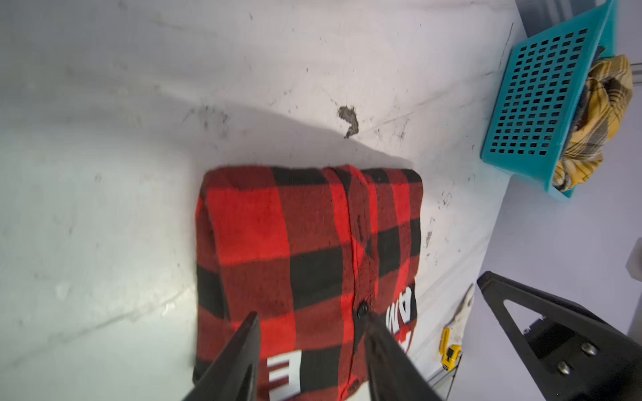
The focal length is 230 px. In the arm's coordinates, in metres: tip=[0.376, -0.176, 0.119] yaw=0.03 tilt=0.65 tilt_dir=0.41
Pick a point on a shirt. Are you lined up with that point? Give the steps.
Shirt: pixel (305, 243)
Where the gripper would land if it went straight down: (261, 267)
Error right in the picture ≈ 0.030 m
Error up in the picture ≈ 0.008 m
Picture right, in the arm's axes = (cos(yaw), sin(yaw)) = (cos(0.03), sin(0.03)) = (1.000, 0.030)
Picture up, in the arm's axes = (-sin(yaw), cos(yaw)) = (-0.030, 1.000)
Move = error right × picture right + error up × picture up = 0.030 × (1.000, 0.030) + 0.008 × (-0.030, 1.000) = (0.030, 0.009) m
Goal = tip + move = (0.376, -0.176) + (0.030, 0.009) = (0.406, -0.167) m
Length of the move = √(0.030² + 0.009²) = 0.031 m
Lined up (within 0.02 m)? 0.031 ≥ 0.02, so no
